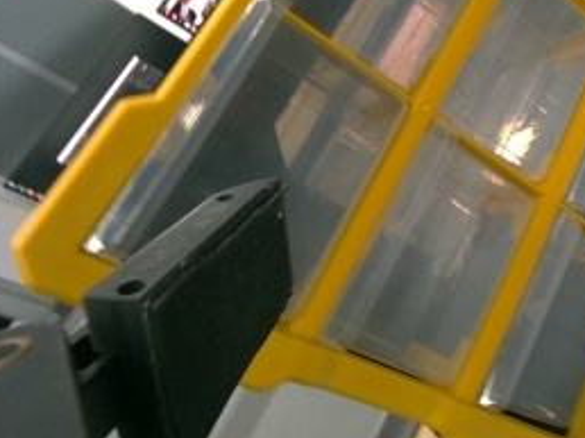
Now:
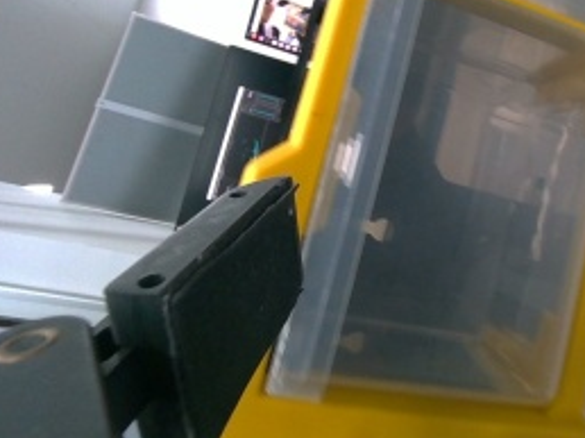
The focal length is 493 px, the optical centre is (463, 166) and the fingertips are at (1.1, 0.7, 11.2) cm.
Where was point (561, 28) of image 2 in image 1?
[370, 78]
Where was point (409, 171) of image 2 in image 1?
[234, 135]
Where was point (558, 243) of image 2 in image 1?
[327, 224]
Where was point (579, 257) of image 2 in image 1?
[336, 234]
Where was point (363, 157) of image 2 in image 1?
[203, 116]
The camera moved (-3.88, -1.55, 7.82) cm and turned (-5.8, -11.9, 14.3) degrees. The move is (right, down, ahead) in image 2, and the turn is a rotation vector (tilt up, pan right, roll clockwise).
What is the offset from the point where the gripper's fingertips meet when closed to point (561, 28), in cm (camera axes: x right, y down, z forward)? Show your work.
In image 1: (370, 78)
Lens distortion: small
Without the rotation = (370, 78) rotated by (5.8, 11.9, -14.3) degrees = (447, 42)
Disparity in x = 447 - 561 = -114 px
Pixels from centre = 447 - 463 = -16 px
Depth = (focal length · move right - pixels from centre · move ahead) / disparity = (493 · (-3.88) - (-16) · 7.82) / (-114) = (-1912.84 - (-125.12)) / (-114) = -1787.72 / (-114) = 15.7 cm
Right of the camera = (x - centre x) · depth / focal length = (561 - 463) · 15.7 / 493 = 3.1 cm
Down from the camera = (y - centre y) · depth / focal length = (28 - 166) · 15.7 / 493 = -4.4 cm
From the fingertips = (right, down, depth) - fingertips = (3.1, -4.4, 15.7) - (1.1, 0.7, 11.2) = (2.0, -5.1, 4.5) cm
Between the fingers? no
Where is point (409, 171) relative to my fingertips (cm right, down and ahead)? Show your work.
In image 1: (234, 135)
Lens distortion: small
Without the rotation = (234, 135) rotated by (5.8, 11.9, -14.3) degrees = (341, 131)
Disparity in x = 341 - 409 = -68 px
Pixels from centre = 341 - 463 = -122 px
Depth = (focal length · move right - pixels from centre · move ahead) / disparity = (493 · (-3.88) - (-122) · 7.82) / (-68) = (-1912.84 - (-954.04)) / (-68) = -958.8 / (-68) = 14.1 cm
Right of the camera = (x - centre x) · depth / focal length = (409 - 463) · 14.1 / 493 = -1.5 cm
Down from the camera = (y - centre y) · depth / focal length = (171 - 166) · 14.1 / 493 = 0.1 cm
From the fingertips = (right, down, depth) - fingertips = (-1.5, 0.1, 14.1) - (1.1, 0.7, 11.2) = (-2.6, -0.6, 2.9) cm
Between the fingers? no
